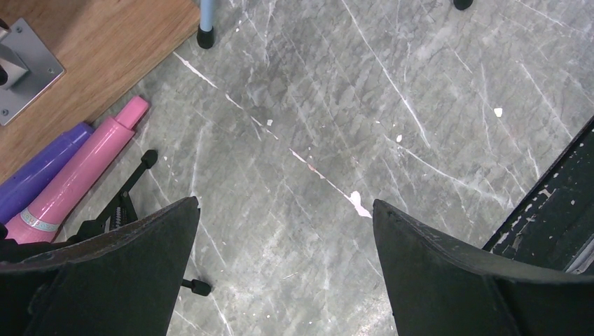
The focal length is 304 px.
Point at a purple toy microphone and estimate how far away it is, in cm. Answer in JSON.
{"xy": [35, 175], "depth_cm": 33.1}
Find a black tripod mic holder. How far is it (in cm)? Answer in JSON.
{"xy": [119, 206], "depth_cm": 32.4}
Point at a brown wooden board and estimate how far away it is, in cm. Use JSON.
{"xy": [105, 48], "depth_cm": 36.1}
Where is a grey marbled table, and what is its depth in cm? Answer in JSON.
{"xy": [365, 105], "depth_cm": 33.2}
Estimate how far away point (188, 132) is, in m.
0.350
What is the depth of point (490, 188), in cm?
30.8
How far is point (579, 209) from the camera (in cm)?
29.6
